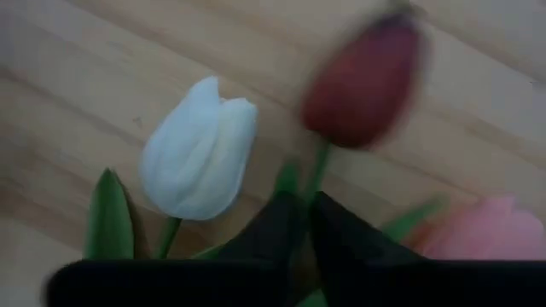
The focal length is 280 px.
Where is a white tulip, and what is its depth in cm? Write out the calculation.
Location: (196, 153)
Edges: (161, 210), (243, 98)
Size in the image = √((243 - 161)² + (210 - 98)²) = 139 px
True size ≈ 4.7 cm
Distance = focal length · true size / size in the image = 280 · 4.7 / 139 = 9.5 cm
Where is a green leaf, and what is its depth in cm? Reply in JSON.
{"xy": [111, 237], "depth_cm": 10.8}
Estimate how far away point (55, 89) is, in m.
0.11
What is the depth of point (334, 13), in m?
0.11
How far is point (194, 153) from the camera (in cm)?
8.9
